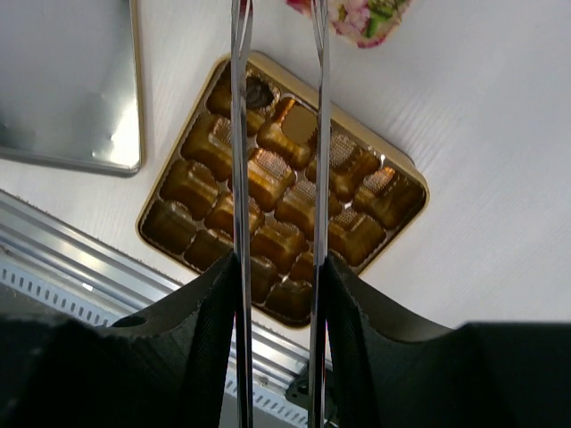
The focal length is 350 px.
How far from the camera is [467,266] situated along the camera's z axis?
33.4 centimetres

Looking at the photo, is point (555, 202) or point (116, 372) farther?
point (555, 202)

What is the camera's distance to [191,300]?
0.289ft

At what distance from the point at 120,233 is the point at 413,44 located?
1.081ft

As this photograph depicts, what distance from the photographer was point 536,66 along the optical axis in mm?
255

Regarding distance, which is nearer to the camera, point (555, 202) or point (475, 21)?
point (475, 21)

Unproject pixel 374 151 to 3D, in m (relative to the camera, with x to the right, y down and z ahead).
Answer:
(0.061, -0.043, 0.243)

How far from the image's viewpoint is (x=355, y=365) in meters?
0.071

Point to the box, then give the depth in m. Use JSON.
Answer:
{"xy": [406, 192], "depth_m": 0.278}

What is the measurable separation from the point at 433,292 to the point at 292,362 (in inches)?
7.36

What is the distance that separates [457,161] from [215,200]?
20.8cm

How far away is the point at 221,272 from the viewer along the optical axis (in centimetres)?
11.1

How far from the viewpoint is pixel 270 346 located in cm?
41.4

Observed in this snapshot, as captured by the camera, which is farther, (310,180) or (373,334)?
(310,180)

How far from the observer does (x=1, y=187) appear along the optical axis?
1.200 feet

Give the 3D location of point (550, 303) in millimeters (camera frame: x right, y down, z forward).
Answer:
(260, 89, 341)

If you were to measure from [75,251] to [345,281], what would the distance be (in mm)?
384

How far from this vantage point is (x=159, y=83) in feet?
0.975
